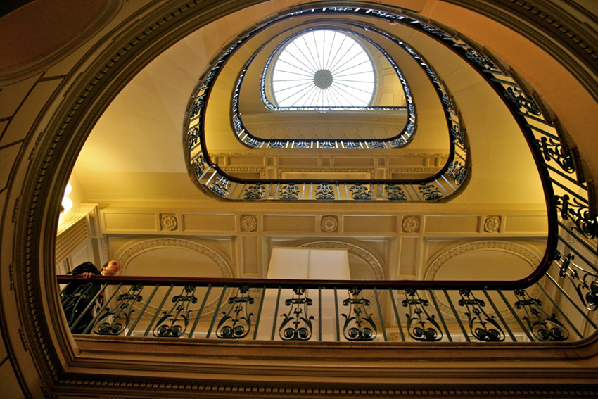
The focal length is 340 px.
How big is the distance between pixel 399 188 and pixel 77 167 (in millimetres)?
5985

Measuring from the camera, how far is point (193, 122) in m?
6.36

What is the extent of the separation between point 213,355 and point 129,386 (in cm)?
61

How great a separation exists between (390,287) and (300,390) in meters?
1.52

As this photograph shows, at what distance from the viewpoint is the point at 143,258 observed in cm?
671

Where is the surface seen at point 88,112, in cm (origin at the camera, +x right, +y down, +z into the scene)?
(-164, -68, 265)

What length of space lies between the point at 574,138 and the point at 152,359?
392 centimetres

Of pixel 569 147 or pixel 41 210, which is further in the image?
pixel 569 147

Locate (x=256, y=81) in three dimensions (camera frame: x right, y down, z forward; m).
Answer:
(-1.57, -4.32, 12.47)

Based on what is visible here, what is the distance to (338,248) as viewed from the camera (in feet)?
21.5

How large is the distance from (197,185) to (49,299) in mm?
3661

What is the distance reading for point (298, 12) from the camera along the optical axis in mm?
4930

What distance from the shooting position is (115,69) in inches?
105

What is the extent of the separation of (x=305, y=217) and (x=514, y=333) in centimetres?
503

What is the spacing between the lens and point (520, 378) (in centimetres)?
245

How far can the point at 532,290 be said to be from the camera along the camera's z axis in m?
6.68

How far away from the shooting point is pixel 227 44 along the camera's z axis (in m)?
5.20

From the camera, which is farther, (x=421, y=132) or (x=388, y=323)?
(x=421, y=132)

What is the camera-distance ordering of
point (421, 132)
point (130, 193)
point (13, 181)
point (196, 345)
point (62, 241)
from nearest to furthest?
point (13, 181) → point (196, 345) → point (62, 241) → point (130, 193) → point (421, 132)

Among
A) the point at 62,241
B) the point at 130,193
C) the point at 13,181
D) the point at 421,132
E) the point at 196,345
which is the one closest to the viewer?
the point at 13,181

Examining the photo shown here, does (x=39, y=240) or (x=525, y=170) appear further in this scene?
(x=525, y=170)

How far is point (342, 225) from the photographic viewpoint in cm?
639

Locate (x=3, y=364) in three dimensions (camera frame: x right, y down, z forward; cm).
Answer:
(-186, 104, 213)
